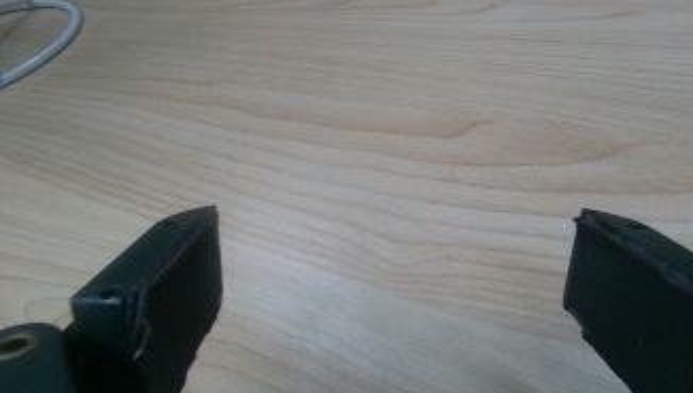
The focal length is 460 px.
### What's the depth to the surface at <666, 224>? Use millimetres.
139 mm

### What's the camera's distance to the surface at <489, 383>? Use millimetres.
115 mm

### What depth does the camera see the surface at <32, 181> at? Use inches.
8.0 in

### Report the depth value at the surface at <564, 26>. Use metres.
0.223 m

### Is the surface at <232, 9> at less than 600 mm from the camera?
yes

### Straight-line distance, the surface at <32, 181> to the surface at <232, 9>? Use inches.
6.2 in

